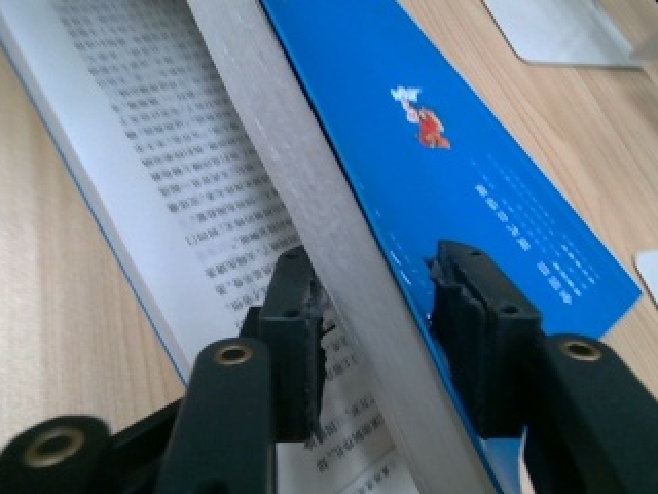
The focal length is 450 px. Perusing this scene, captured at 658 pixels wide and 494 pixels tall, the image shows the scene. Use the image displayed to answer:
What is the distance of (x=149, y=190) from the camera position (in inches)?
6.48

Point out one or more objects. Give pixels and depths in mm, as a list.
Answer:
- open page (173,145): 177 mm

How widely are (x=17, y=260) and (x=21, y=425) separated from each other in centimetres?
5.1

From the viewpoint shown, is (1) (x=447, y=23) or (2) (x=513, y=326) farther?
(1) (x=447, y=23)

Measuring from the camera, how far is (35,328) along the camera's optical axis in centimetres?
13.6

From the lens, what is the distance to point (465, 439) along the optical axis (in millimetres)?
81

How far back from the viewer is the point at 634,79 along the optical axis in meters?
0.333

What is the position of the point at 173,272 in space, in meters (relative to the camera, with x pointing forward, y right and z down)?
(0.153, -0.053, 0.009)

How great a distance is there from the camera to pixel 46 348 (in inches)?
5.29

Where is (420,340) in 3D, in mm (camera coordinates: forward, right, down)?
(85, 18, 18)

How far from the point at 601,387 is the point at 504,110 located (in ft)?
0.781

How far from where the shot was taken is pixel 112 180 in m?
0.162

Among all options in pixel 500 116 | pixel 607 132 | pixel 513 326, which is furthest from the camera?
pixel 607 132

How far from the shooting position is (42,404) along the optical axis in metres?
0.128

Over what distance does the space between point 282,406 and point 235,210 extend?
10.9 centimetres

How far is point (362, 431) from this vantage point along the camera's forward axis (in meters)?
0.147

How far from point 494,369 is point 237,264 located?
10.8cm

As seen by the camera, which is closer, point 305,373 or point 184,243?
point 305,373
